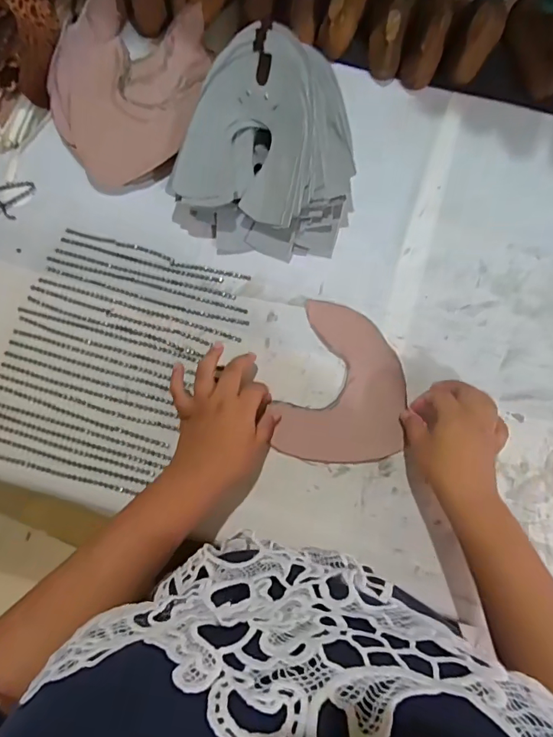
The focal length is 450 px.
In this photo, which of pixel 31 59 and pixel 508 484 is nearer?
pixel 508 484

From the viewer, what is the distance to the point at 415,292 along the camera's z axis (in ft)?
1.630

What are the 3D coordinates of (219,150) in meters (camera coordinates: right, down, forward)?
(-0.062, -0.238, 0.487)

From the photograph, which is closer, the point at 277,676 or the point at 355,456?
the point at 277,676

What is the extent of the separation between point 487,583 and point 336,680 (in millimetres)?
219

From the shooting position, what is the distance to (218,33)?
565mm

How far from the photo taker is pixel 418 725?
0.518 ft

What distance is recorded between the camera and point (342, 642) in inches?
7.58

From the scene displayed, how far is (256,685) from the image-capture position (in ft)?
0.564

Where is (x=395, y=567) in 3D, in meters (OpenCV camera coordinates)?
(0.115, 0.193, 0.432)

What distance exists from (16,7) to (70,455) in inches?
19.48

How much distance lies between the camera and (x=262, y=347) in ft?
1.593

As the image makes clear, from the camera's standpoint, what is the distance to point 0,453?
467 millimetres

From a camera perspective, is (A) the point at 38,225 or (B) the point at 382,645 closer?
(B) the point at 382,645

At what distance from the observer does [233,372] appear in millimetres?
423

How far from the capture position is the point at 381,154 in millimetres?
532

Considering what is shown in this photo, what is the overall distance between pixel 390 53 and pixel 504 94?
0.492 ft

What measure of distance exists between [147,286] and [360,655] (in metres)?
0.421

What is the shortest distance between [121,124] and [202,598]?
518 millimetres

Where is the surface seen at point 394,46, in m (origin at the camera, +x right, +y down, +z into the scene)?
(0.139, -0.377, 0.523)

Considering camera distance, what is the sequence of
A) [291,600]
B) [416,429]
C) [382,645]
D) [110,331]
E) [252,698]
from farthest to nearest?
[110,331] > [416,429] > [291,600] > [382,645] > [252,698]

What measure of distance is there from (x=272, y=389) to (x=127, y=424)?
155 millimetres

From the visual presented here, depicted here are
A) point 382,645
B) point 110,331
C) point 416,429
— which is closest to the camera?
point 382,645
